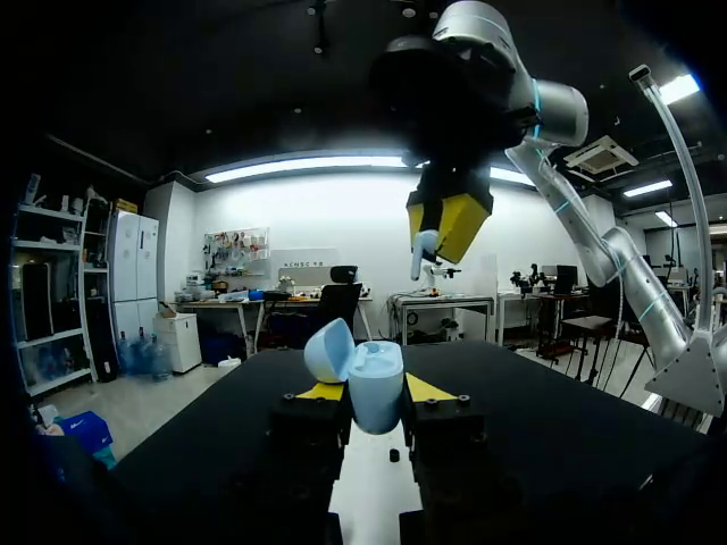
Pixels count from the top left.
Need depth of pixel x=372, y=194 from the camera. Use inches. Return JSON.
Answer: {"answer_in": 123}
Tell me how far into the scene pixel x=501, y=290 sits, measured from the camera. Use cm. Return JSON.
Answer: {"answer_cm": 313}
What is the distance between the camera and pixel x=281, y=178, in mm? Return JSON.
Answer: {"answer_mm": 3052}
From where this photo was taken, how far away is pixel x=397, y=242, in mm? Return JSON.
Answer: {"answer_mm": 3114}
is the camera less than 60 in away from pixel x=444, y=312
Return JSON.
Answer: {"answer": false}
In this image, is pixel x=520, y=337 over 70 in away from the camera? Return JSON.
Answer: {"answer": true}
